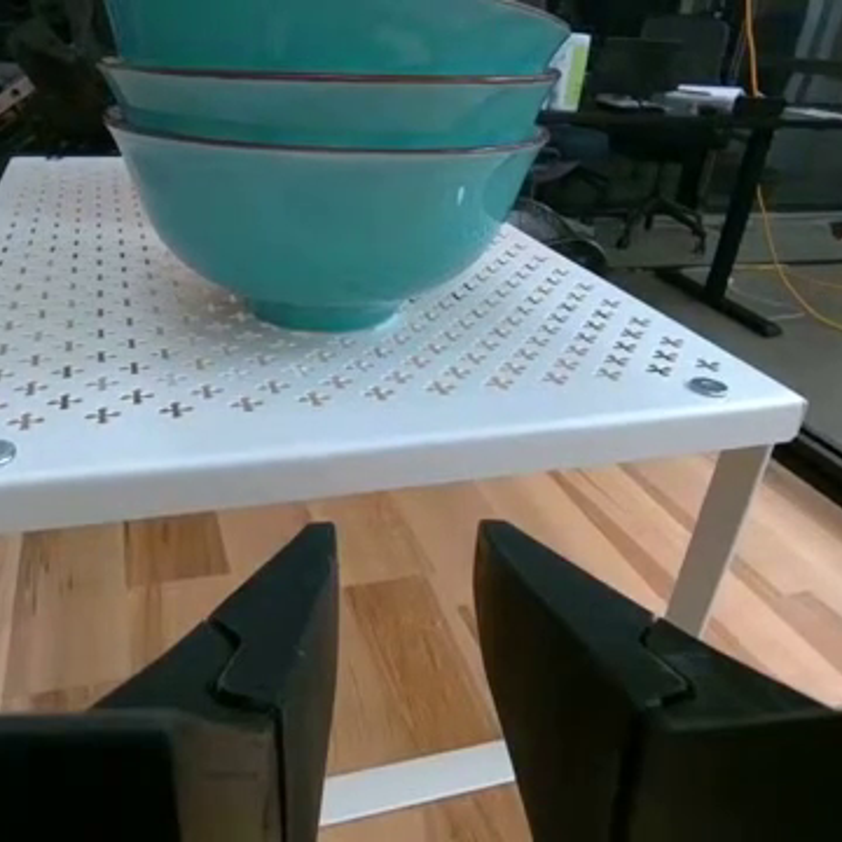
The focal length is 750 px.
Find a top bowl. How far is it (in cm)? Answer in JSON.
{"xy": [277, 36], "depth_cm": 15.3}
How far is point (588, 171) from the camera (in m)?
3.443
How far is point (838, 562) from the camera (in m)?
0.354
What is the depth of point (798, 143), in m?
3.703
